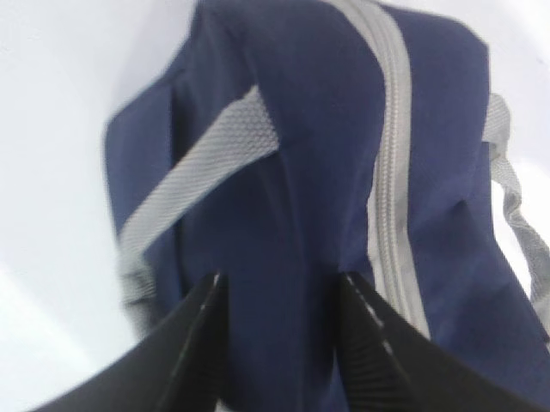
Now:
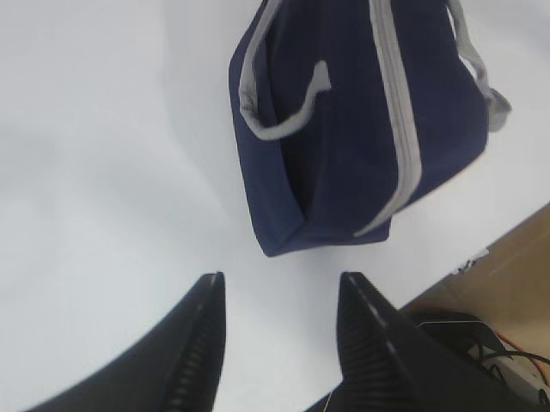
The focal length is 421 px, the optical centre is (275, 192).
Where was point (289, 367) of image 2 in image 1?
out of view
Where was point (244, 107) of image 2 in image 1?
[133, 315]
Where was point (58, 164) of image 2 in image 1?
out of view
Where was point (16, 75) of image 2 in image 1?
out of view
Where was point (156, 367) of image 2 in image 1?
on the gripper
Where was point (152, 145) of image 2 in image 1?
out of view
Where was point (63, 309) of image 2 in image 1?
out of view
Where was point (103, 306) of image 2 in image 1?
out of view
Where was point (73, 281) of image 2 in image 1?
out of view
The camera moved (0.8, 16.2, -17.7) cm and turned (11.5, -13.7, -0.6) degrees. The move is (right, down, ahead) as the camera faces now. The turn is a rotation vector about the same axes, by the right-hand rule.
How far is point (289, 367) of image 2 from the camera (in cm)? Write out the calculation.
In image 1: out of view, so can't triangulate
Depth ≈ 41.6 cm
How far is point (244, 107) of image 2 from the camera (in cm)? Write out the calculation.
In image 1: (133, 315)
Lens distortion: small
With the camera's turn undone = (133, 315) rotated by (-11.5, 13.7, 0.6) degrees = (230, 404)
Shift in y = 404 − 107 = 297 px
Pixels from centre = 404 − 192 = 212 px
Depth = (focal length × move down − pixels from centre × move ahead) / shift = (421 × 16.2 − 212 × (-17.7)) / 297 = (6820.2 − (-3752.4)) / 297 = 10572.6 / 297 = 35.6 cm
